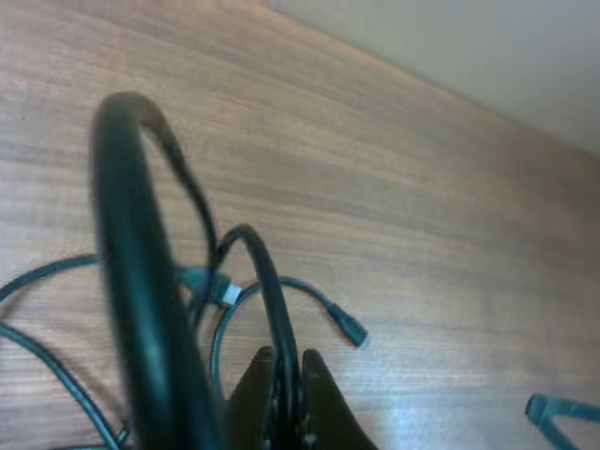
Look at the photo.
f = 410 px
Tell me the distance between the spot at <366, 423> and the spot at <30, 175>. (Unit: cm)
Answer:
29.7
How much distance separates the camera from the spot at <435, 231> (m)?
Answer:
0.441
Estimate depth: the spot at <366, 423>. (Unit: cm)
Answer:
31.4
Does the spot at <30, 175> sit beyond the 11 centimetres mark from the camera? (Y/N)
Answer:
Y
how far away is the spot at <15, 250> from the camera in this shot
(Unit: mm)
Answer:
234
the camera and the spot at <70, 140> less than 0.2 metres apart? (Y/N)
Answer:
N
